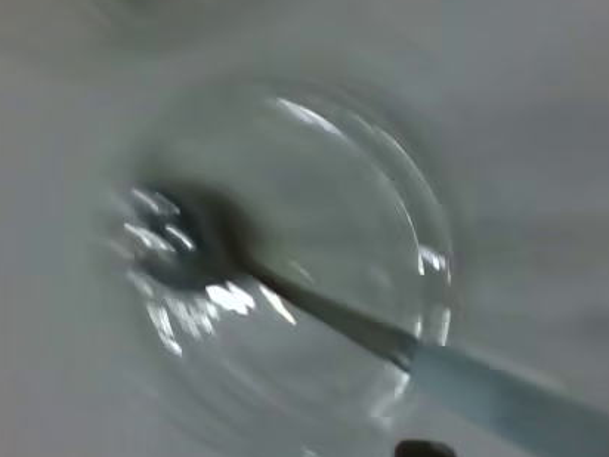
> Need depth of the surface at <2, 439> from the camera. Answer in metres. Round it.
0.27 m
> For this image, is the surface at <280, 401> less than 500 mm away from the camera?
yes
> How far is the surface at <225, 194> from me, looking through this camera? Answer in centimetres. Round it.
22 cm
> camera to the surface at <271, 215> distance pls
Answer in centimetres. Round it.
22 cm
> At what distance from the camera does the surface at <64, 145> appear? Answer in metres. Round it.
0.25 m
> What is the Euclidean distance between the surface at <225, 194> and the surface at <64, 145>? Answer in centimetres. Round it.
5 cm
